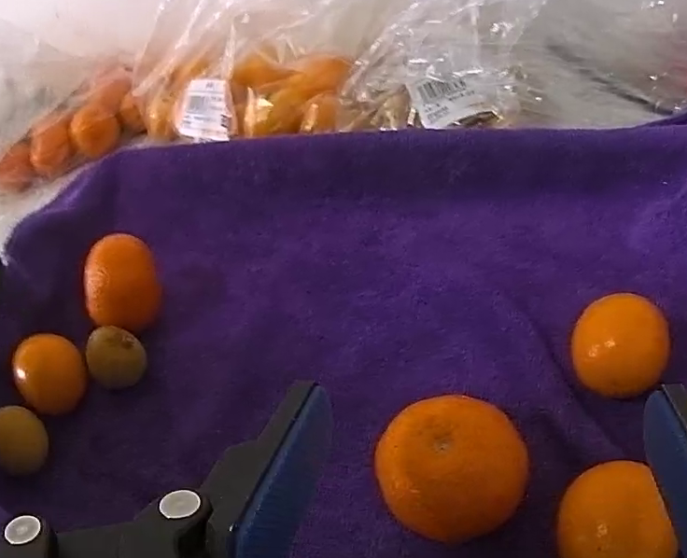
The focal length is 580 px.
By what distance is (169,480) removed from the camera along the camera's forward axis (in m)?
0.184

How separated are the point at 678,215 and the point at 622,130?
45 millimetres

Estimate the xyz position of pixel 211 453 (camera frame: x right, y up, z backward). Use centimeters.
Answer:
(-4.7, -5.9, -18.8)

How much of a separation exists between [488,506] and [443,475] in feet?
0.045

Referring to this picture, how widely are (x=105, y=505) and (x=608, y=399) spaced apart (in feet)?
0.570

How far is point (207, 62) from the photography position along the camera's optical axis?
346 millimetres

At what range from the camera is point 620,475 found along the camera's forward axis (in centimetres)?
12.0

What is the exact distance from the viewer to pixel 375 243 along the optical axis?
245 millimetres

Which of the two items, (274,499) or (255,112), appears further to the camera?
(255,112)

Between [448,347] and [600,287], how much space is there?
0.059 metres

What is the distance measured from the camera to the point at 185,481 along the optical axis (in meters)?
0.182

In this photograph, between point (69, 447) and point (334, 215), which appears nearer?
point (69, 447)

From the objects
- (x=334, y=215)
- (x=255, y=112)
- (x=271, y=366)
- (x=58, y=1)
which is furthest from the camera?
(x=58, y=1)

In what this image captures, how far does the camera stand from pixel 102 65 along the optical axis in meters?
0.408

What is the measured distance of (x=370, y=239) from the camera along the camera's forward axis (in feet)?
0.810

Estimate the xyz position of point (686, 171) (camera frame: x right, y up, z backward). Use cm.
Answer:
(13.7, 4.3, -19.9)

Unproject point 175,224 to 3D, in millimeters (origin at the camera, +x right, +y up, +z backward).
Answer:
(-85, 26, -281)

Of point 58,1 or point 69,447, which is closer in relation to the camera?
point 69,447

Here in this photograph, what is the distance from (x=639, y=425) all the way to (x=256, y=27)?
293mm

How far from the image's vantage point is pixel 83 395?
0.219 meters

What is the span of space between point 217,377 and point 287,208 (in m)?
0.093

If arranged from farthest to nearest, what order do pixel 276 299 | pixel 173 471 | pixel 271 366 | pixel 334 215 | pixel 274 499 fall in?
1. pixel 334 215
2. pixel 276 299
3. pixel 271 366
4. pixel 173 471
5. pixel 274 499

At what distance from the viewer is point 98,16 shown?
43.8cm
